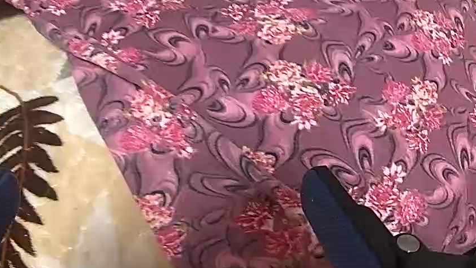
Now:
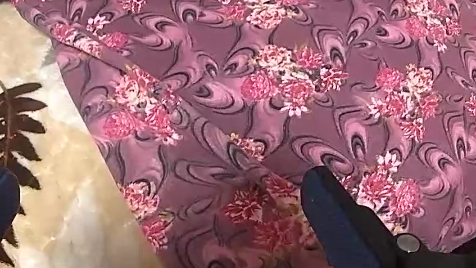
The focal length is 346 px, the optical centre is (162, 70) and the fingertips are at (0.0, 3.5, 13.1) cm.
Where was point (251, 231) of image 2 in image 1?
[263, 241]
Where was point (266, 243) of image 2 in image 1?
[276, 252]
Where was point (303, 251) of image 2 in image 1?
[312, 259]
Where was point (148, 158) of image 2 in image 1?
[163, 170]
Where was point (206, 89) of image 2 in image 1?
[219, 104]
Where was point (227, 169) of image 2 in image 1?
[239, 181]
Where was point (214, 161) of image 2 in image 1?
[228, 174]
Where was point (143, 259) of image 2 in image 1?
[158, 267]
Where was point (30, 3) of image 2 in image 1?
[45, 17]
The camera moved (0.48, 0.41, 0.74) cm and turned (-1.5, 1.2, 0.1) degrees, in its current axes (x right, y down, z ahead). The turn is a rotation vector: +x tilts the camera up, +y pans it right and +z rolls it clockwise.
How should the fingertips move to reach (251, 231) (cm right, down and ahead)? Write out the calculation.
Match in image 1: (263, 241)
Lens distortion: too large to triangulate
Depth by eye: about 17.1 cm
Right of the camera: about 4.9 cm
Down from the camera: about 8.9 cm
From the fingertips = (right, down, depth) - fingertips = (4.9, 8.9, 17.1) - (0.0, 3.5, 13.1) = (4.9, 5.4, 4.0) cm
Between the fingers? no
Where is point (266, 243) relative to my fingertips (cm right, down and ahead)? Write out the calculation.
Match in image 1: (276, 252)
Lens distortion: too large to triangulate
Depth by eye: about 16.7 cm
Right of the camera: about 5.7 cm
Down from the camera: about 9.5 cm
From the fingertips = (right, down, depth) - fingertips = (5.7, 9.5, 16.7) - (0.0, 3.5, 13.1) = (5.7, 6.0, 3.6) cm
Between the fingers? no
